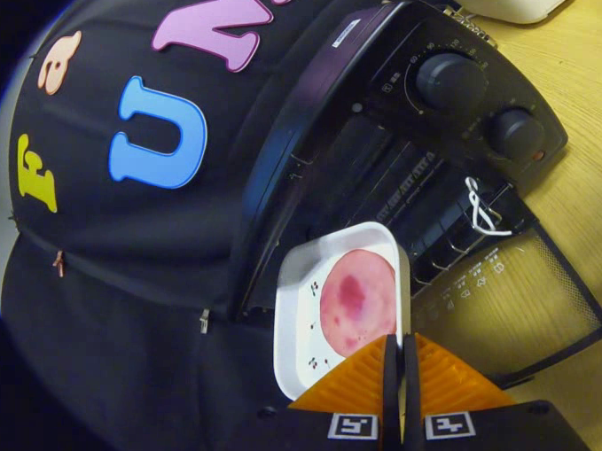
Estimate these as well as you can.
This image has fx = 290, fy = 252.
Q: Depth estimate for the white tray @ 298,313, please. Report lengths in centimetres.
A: 24.6cm
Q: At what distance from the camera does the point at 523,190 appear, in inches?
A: 7.4in
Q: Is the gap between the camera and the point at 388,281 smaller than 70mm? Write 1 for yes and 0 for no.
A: 0
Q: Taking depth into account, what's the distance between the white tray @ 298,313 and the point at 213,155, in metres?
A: 0.643m
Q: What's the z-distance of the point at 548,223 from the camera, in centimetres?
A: 16.9cm
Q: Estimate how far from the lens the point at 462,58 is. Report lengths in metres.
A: 0.102m
